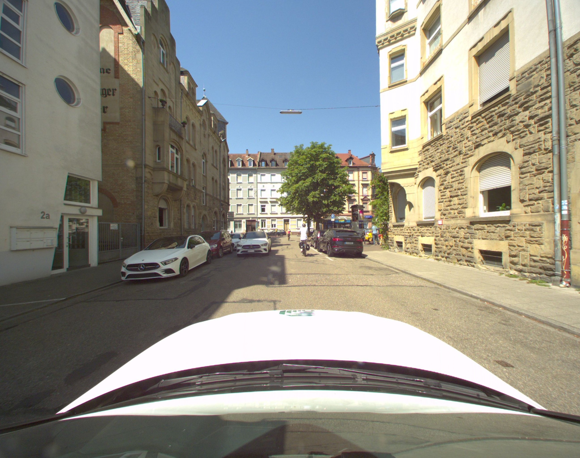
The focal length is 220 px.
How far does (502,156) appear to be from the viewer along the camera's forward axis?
274 inches

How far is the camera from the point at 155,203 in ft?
45.7

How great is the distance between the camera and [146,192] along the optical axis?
1301 cm

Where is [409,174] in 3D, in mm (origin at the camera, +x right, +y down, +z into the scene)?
(6090, -2767, 11491)

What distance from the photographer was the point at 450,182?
29.1 feet

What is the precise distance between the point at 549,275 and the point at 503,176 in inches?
124

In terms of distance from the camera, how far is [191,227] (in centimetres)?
1931

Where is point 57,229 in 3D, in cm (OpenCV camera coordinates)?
(-837, 7, 767)

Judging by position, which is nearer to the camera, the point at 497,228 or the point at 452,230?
the point at 497,228

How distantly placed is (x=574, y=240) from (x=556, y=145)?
2319 mm

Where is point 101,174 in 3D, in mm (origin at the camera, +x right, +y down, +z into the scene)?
(-8613, -2359, 9711)

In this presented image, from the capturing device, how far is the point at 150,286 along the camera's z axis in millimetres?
6373

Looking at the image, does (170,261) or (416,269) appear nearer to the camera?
(170,261)

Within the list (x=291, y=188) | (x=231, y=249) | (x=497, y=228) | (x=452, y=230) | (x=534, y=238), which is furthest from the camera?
(x=291, y=188)

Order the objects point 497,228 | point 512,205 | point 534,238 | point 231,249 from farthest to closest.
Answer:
point 231,249
point 497,228
point 512,205
point 534,238

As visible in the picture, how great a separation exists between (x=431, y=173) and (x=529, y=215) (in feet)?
15.0

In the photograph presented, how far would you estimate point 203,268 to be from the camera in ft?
29.6

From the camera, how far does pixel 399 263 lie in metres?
9.54

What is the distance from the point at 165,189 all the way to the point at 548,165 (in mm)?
16942

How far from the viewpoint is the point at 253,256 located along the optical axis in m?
12.3

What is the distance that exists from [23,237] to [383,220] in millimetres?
16303

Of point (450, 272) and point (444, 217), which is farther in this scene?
point (444, 217)

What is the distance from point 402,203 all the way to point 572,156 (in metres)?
7.80
